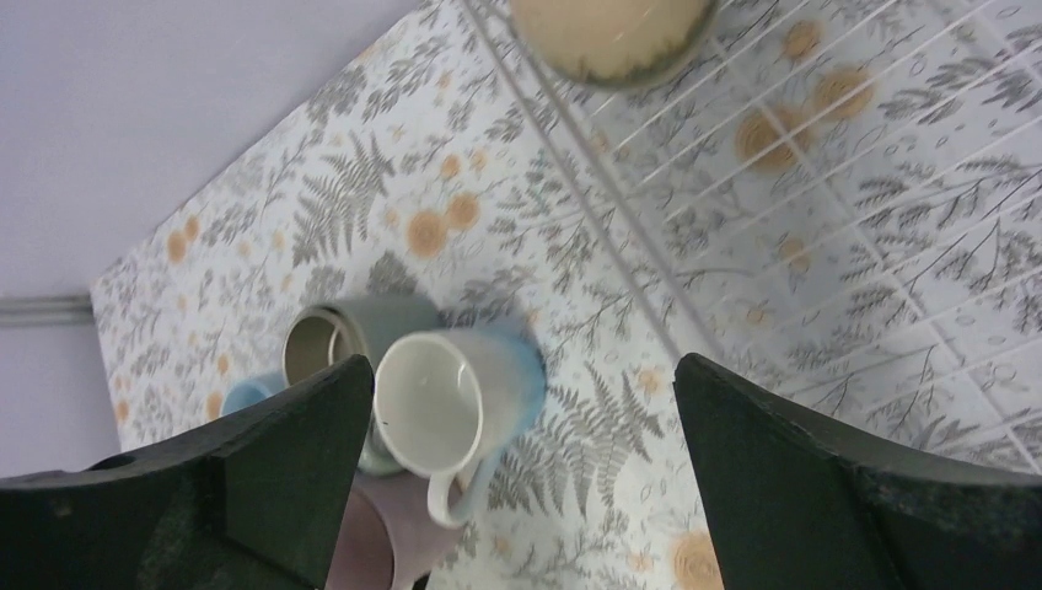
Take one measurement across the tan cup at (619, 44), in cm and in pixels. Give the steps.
True size ≈ 7.8 cm
Edge pixels: (527, 44), (693, 44)
Size in the image = 693 − 527 = 166 px
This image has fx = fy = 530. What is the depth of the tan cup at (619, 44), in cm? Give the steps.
Depth = focal length × true size / size in the image = 530 × 7.8 / 166 = 24.9 cm
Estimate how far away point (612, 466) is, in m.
0.361
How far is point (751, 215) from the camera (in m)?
0.312
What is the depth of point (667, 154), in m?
0.336
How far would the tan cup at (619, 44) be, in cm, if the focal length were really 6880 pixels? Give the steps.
Depth = focal length × true size / size in the image = 6880 × 7.8 / 166 = 323.3 cm
